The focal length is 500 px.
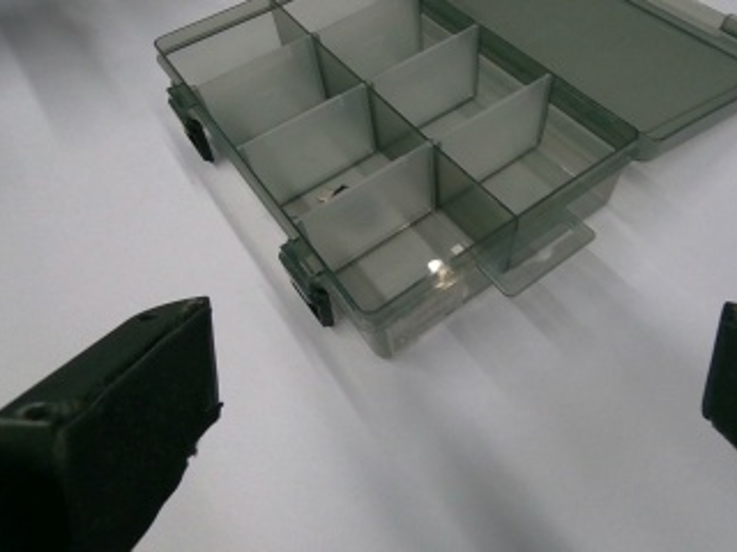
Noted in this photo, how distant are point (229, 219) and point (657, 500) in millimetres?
210

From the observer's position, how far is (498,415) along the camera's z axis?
17.8 cm

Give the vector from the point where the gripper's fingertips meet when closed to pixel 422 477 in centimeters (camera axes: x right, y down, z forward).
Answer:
(0.1, 6.3, 6.0)

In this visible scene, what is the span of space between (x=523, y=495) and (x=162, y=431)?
130 millimetres

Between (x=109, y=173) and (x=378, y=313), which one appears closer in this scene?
(x=378, y=313)

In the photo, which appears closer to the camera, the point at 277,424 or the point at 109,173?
the point at 277,424

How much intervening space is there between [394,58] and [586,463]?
0.745ft

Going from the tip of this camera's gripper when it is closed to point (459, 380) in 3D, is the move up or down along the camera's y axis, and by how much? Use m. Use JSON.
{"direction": "down", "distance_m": 0.033}

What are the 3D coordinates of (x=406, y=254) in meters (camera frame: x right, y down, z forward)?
(0.017, -0.010, 0.219)

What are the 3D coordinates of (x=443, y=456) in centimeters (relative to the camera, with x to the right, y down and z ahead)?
(2.6, 6.3, 17.3)

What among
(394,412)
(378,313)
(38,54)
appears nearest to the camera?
(378,313)

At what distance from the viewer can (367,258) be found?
0.723ft

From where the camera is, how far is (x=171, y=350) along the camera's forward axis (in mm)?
76

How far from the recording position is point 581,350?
186 mm

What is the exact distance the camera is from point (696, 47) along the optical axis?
263 millimetres

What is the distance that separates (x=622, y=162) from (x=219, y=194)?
18.5 centimetres

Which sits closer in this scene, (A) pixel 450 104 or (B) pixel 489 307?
(B) pixel 489 307

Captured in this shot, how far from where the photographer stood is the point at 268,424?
189mm

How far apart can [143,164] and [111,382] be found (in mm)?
238

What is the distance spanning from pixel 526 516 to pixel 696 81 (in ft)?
0.78

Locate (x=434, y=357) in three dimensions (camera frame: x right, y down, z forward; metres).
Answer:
(0.026, 0.032, 0.193)

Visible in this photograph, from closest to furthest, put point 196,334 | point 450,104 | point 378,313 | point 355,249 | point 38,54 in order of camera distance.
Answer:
point 196,334 → point 378,313 → point 355,249 → point 450,104 → point 38,54

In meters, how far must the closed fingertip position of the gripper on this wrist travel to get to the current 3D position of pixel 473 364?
0.09

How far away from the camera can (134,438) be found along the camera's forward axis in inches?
2.68

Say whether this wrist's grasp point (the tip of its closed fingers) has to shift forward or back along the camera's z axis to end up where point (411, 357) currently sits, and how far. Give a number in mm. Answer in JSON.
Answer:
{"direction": "forward", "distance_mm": 83}

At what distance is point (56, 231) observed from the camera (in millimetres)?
258

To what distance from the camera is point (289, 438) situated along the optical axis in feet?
0.61
